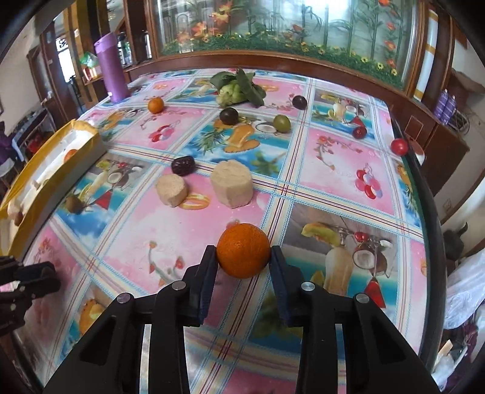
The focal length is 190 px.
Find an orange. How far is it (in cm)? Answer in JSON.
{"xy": [243, 251], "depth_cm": 10.5}
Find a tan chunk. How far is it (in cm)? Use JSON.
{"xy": [231, 178], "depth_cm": 14.7}
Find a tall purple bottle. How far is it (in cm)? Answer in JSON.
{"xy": [117, 81], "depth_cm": 34.8}
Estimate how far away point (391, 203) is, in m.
0.167
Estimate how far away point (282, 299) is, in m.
0.076
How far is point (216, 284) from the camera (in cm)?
12.8
